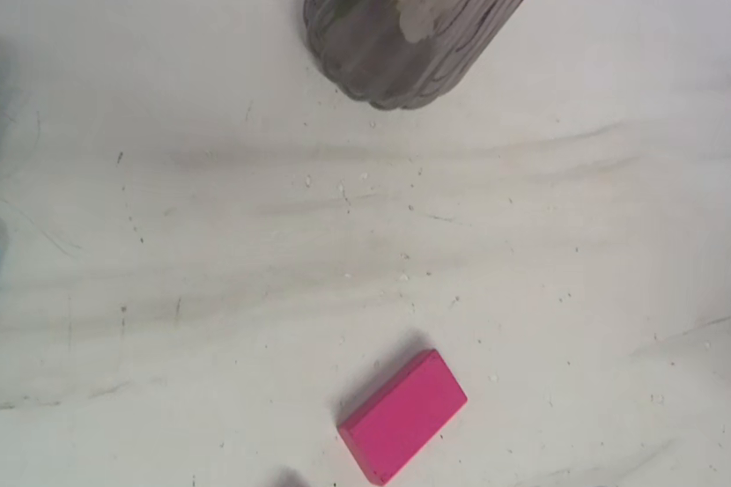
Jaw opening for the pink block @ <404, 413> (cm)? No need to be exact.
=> 3 cm.
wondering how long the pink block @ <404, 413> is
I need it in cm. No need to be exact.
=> 6 cm.
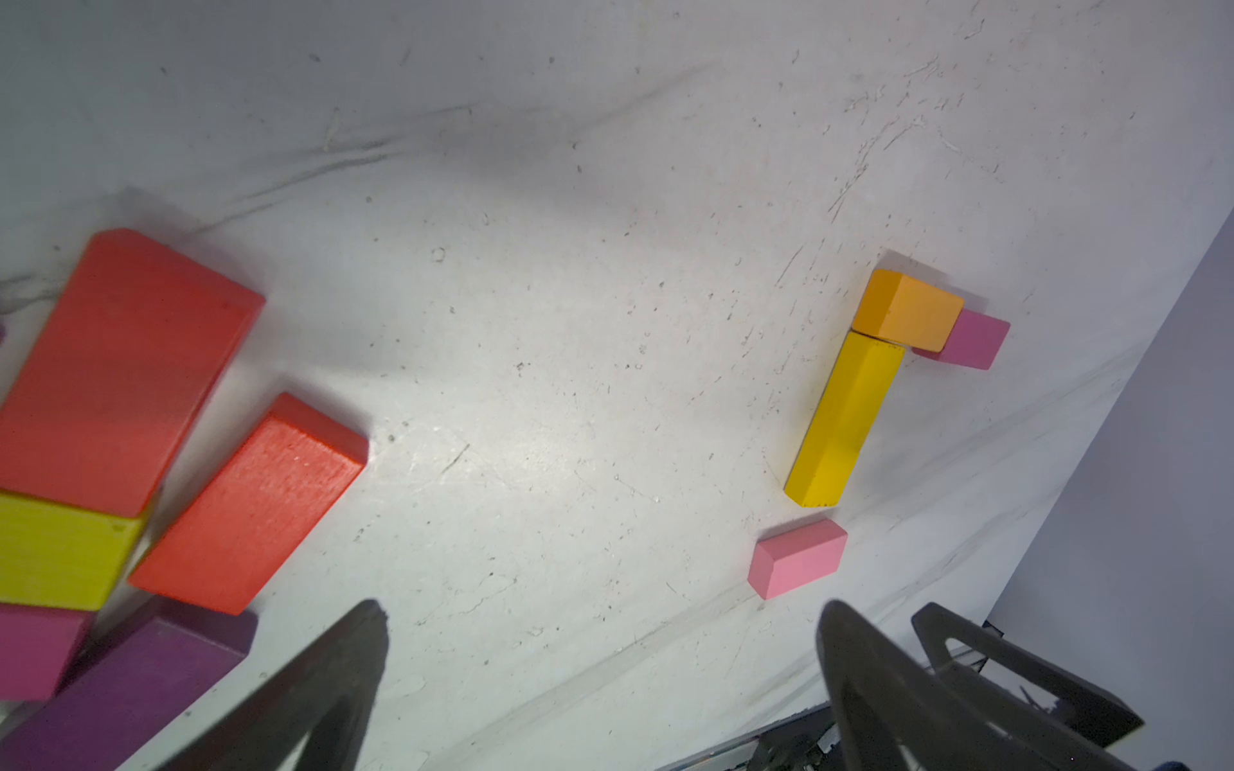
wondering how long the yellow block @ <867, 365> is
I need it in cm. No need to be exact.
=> 9 cm.
